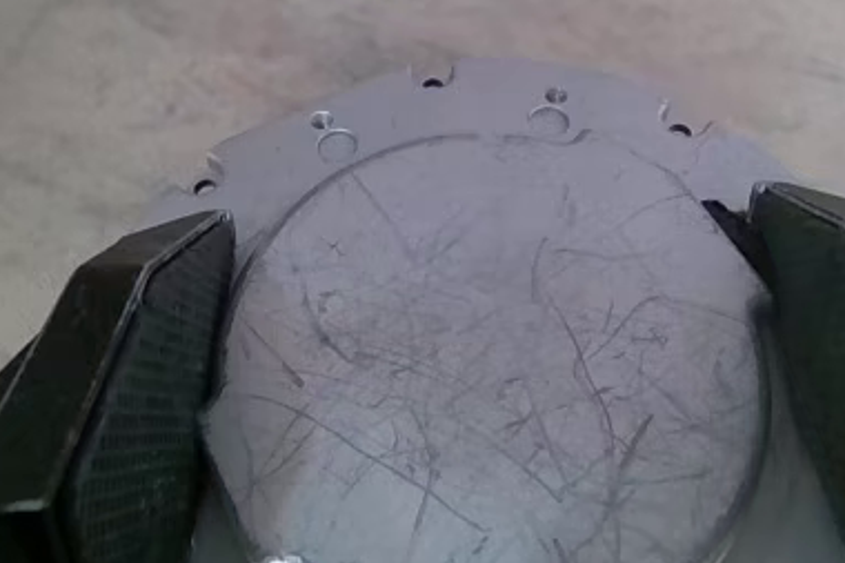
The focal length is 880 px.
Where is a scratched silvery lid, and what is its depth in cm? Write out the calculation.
Location: (485, 421)
Edge pixels: (227, 334), (761, 453)
Size in pixels = √((761 − 227)² + (453 − 334)²) = 547 px
Physical size ≈ 5.4 cm
Distance from the camera = focal length × physical size / size in pixels = 880 × 5.4 / 547 = 8.7 cm
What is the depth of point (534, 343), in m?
0.089
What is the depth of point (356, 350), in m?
0.090
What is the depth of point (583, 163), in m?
0.103
